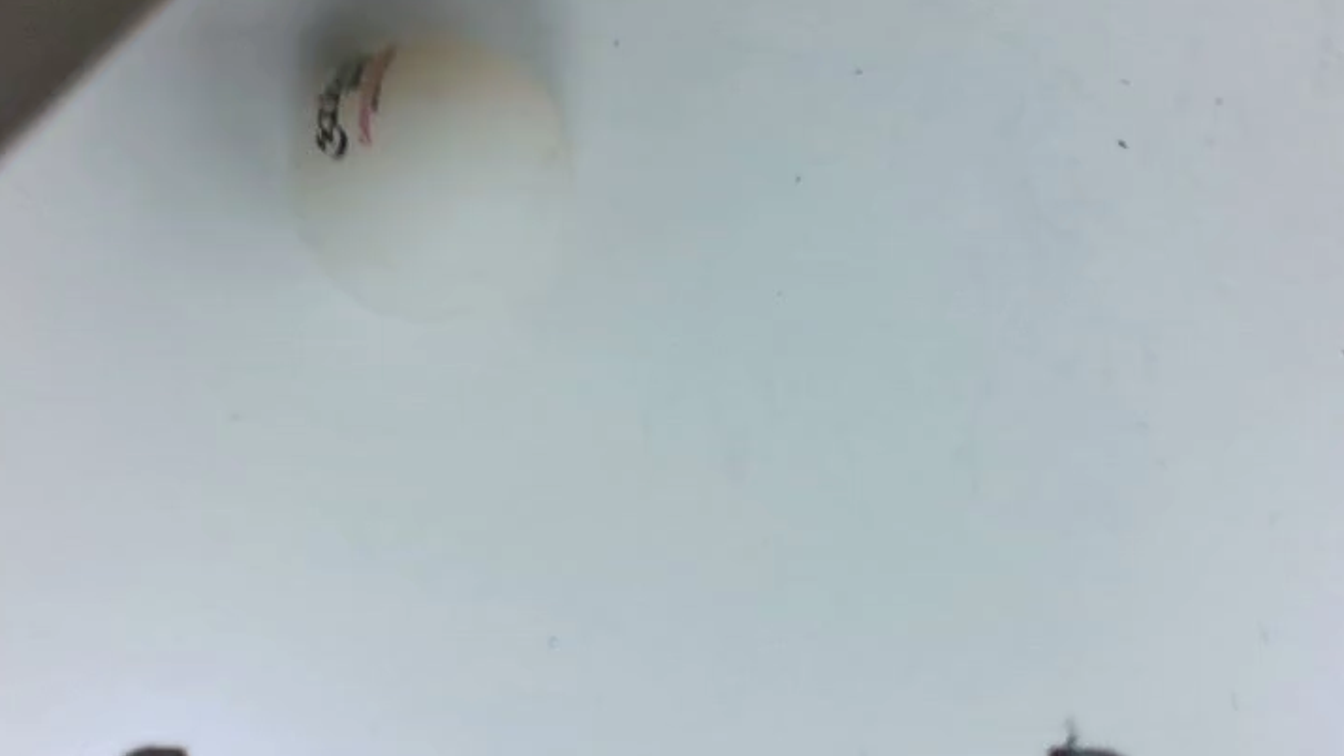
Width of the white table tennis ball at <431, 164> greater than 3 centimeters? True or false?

true

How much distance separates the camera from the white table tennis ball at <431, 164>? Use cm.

24.9

